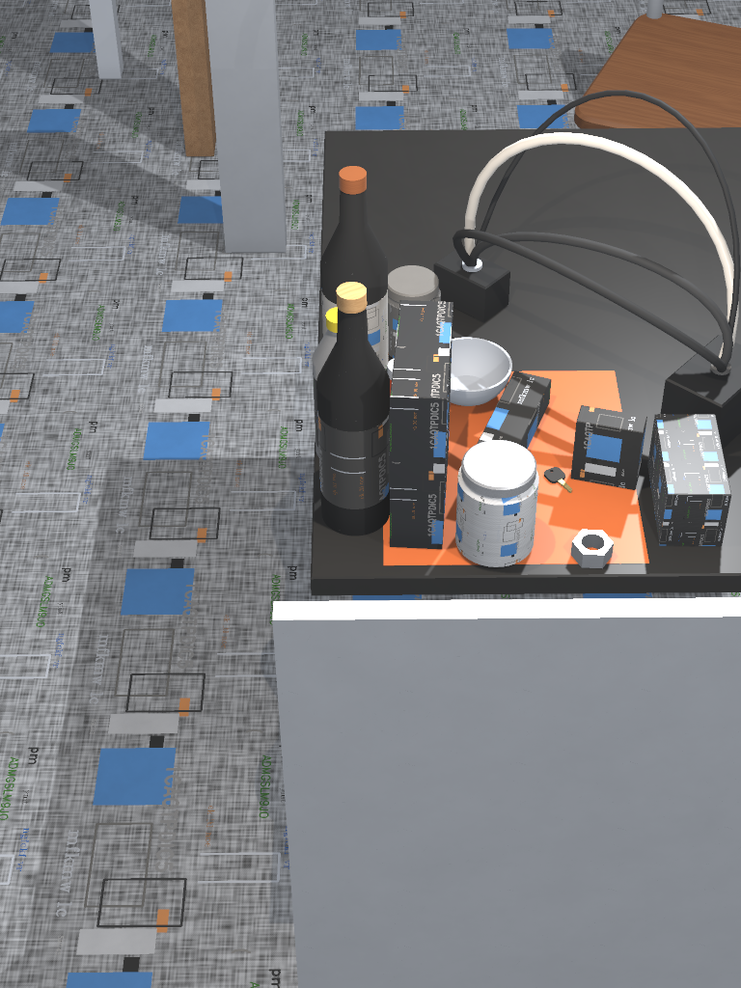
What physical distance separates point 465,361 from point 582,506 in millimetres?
267

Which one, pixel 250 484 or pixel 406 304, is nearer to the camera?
pixel 406 304

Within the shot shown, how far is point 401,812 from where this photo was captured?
1431mm

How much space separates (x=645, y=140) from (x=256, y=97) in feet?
3.014

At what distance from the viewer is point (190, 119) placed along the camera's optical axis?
11.439 feet

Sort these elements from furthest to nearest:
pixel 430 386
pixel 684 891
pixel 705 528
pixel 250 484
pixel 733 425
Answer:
pixel 250 484
pixel 733 425
pixel 705 528
pixel 430 386
pixel 684 891

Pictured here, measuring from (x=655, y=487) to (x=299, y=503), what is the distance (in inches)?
40.55

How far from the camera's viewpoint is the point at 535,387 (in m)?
1.927

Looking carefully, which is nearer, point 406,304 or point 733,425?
point 406,304

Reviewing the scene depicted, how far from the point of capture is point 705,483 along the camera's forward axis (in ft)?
5.728

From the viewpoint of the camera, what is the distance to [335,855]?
58.01 inches

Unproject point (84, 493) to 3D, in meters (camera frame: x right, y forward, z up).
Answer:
(-0.482, 2.775, 0.001)

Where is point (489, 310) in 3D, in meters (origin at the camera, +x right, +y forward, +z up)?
(0.150, 2.075, 0.231)

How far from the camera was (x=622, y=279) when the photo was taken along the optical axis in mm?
2148

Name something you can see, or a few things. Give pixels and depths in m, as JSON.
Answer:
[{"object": "bowl", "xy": [478, 370], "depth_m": 1.995}, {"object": "box", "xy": [608, 447], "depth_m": 1.820}]

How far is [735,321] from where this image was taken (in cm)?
186.7

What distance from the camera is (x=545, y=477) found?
186.7cm

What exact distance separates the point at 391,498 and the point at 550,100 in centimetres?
220.3
